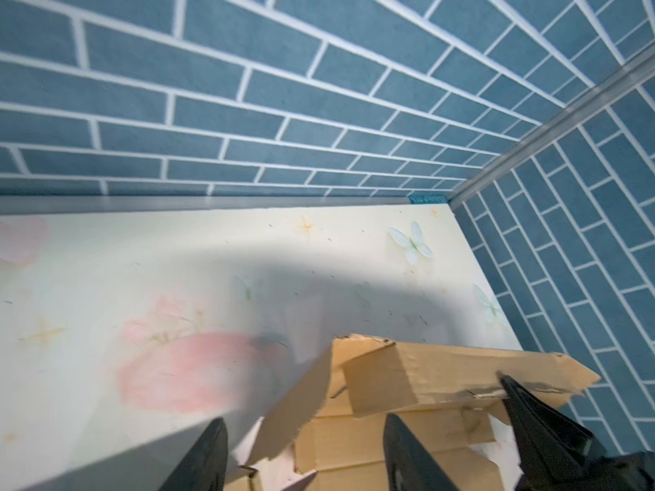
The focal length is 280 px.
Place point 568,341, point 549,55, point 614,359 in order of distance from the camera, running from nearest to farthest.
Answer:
point 549,55 → point 614,359 → point 568,341

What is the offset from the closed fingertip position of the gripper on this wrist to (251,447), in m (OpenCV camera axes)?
(-0.070, 0.137, 0.175)

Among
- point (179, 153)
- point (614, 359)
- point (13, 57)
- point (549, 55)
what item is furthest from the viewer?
point (614, 359)

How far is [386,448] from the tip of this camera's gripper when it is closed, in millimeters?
28

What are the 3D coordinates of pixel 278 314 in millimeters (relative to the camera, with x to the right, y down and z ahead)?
(-66, 86, 351)

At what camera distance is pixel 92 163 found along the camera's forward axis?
277 mm

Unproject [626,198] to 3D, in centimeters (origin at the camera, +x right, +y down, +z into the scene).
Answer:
(54.6, -7.8, 57.1)

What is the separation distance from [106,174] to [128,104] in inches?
3.87

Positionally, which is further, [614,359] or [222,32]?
[614,359]

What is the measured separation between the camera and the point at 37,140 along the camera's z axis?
0.23 meters

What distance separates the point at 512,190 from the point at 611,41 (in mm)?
285

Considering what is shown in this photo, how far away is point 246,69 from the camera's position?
0.26m

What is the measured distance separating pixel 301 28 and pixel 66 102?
207mm

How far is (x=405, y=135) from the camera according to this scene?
18.27 inches

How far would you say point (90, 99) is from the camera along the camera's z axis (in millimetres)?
227

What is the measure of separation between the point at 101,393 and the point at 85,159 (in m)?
0.22

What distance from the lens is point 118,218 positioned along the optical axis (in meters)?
0.29

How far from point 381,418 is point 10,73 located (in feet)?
1.59

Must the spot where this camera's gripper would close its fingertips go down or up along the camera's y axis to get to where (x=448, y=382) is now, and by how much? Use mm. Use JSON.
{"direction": "down", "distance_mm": 52}

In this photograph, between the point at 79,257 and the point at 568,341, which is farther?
the point at 568,341

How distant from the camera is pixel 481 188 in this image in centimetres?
75.3

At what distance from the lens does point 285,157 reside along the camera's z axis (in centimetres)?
39.6

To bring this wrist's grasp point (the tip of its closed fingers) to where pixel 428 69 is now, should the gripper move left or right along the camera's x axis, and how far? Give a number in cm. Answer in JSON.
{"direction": "right", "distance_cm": 12.8}

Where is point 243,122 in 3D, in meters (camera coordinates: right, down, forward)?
(-0.097, -0.127, 0.314)

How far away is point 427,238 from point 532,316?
12.63 inches

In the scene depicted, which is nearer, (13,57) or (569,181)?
(13,57)

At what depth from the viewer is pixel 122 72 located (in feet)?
0.72
